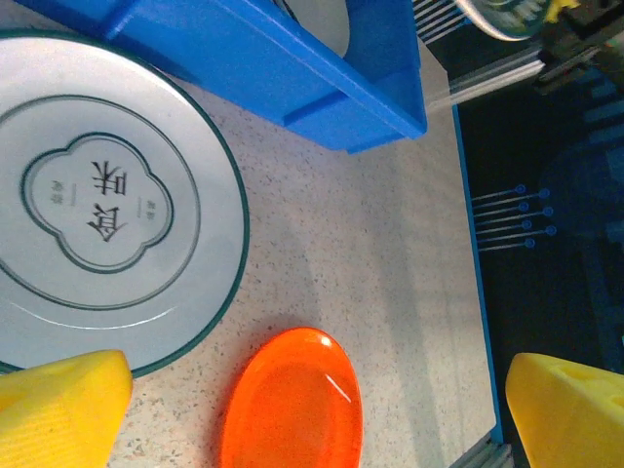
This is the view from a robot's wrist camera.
(1) closer one? the spot at pixel x=375, y=361 / the spot at pixel x=264, y=358
Solution: The spot at pixel x=264, y=358
(2) How far away from the viewer does the spot at pixel x=305, y=218 sit, in centimeters?
Solution: ~34.9 centimeters
(3) Estimate the distance between the camera and the spot at pixel x=287, y=239. [centimeters]
Solution: ~32.5 centimeters
(4) In three-dimensional space, how far apart are the spot at pixel x=229, y=400 and the spot at pixel x=375, y=361, in centimeters?
Solution: ~19.1 centimeters
(5) distance from camera to the spot at pixel x=369, y=358, in centimeters?
Solution: ~38.9 centimeters
(6) What's the straight distance from the spot at pixel x=287, y=239 over to the spot at pixel x=258, y=338, in centimeters?
Solution: ~8.7 centimeters
(7) Can you tell how far the spot at pixel x=229, y=400 is from the camera, in centimeters?
Solution: ~25.2 centimeters
(8) What is the depth value of the spot at pixel x=258, y=338, in centimeters?
Solution: ~28.1 centimeters
